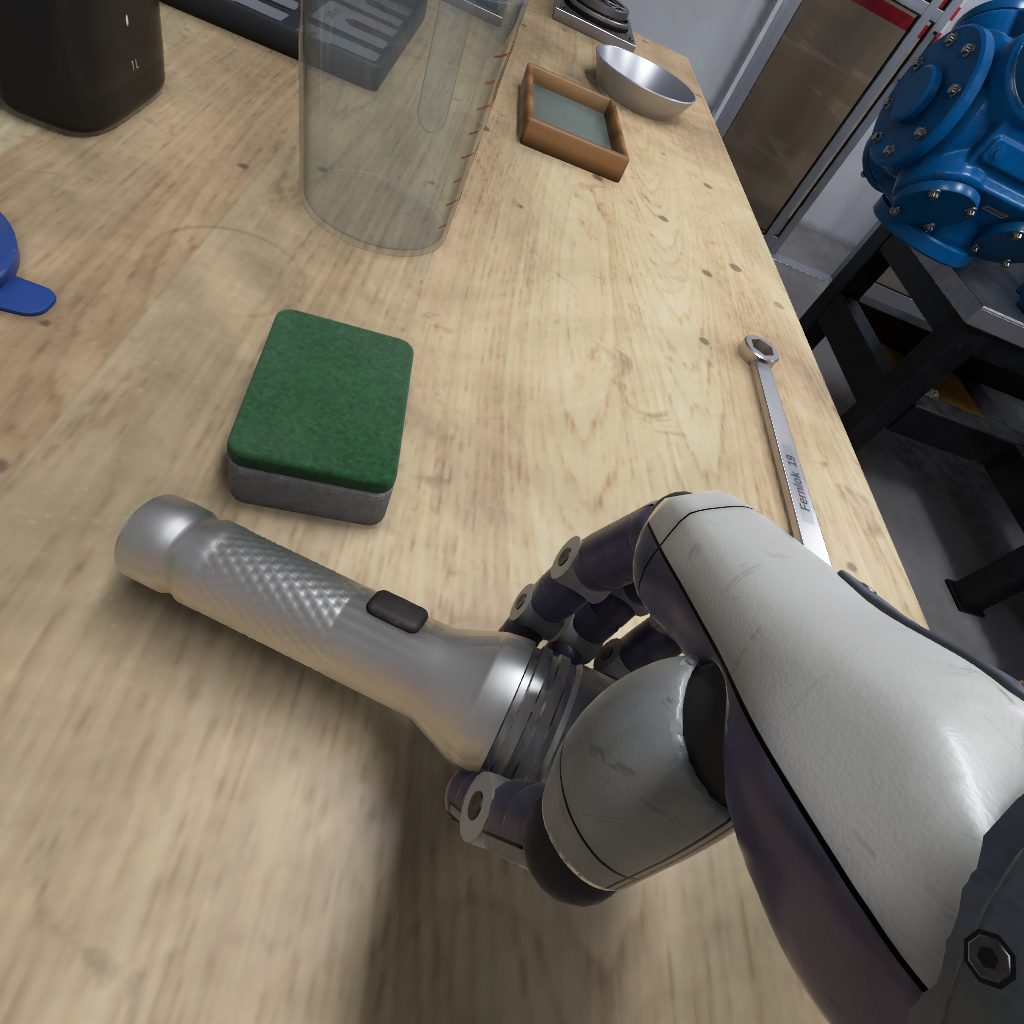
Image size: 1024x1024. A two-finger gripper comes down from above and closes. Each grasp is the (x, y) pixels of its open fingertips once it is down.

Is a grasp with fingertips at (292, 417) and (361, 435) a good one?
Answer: No

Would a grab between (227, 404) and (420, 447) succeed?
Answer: Yes

